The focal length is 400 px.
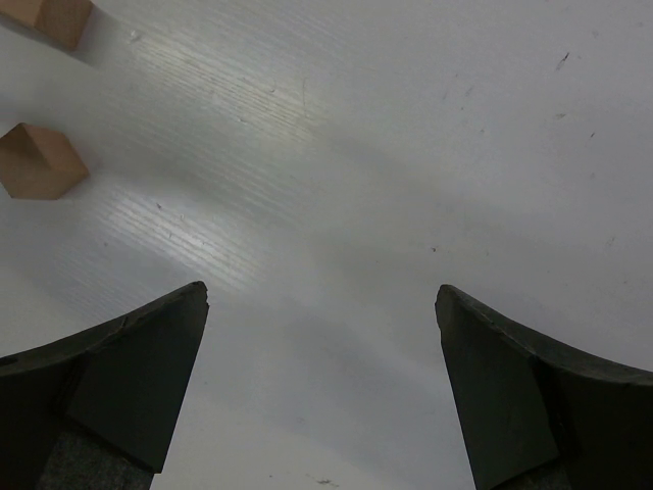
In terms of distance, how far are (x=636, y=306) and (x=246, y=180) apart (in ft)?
0.757

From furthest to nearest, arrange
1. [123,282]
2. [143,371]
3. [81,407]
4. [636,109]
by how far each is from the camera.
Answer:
[123,282] > [636,109] > [143,371] > [81,407]

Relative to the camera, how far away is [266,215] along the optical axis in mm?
234

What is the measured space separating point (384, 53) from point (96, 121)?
174mm

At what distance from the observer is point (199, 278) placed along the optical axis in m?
0.240

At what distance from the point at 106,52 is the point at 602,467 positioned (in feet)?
0.938

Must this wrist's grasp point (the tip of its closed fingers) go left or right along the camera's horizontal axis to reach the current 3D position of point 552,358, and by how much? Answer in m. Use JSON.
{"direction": "right", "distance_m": 0.049}

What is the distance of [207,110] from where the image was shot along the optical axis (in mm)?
231

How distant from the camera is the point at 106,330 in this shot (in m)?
0.097

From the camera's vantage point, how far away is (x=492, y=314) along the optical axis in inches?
4.34

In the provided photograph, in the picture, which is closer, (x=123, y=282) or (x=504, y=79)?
(x=504, y=79)

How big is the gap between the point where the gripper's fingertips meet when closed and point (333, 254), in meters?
0.084

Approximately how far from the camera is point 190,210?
0.237 m

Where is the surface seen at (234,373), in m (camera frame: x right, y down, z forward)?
(-0.061, 0.079, 0.244)

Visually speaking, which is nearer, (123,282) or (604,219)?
(604,219)

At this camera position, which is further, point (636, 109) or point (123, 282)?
point (123, 282)

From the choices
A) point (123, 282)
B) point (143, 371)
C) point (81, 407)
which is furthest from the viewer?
point (123, 282)

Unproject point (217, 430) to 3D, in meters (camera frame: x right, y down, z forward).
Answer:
(-0.073, 0.117, 0.248)

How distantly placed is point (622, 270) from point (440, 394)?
0.123 metres

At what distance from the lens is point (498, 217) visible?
223 millimetres

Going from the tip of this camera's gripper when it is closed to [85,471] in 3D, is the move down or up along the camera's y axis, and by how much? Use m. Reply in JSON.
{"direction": "down", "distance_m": 0.028}

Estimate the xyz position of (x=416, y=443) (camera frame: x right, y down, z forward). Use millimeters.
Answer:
(49, 120, 238)

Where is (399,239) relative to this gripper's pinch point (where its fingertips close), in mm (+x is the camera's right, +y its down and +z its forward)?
(42, -20, 79)

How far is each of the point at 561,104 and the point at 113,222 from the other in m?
0.266

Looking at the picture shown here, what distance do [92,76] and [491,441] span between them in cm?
27.2

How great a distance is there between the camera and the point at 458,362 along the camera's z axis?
12.2 centimetres

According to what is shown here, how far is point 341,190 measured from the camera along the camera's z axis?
229 mm
